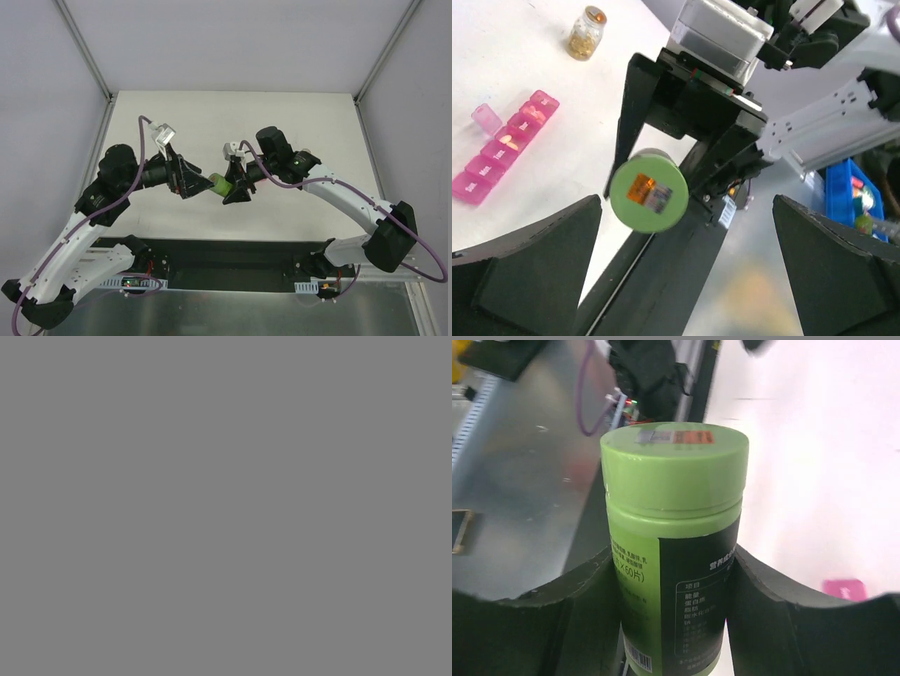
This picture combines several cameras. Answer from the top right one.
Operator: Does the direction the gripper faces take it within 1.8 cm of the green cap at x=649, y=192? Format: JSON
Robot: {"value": false}
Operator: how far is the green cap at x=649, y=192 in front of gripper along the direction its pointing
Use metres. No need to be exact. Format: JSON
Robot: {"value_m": 0.02}
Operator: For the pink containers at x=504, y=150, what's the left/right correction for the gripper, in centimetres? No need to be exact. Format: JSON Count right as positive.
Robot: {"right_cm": -25}
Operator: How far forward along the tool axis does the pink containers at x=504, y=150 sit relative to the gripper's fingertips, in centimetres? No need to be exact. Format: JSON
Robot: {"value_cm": 18}
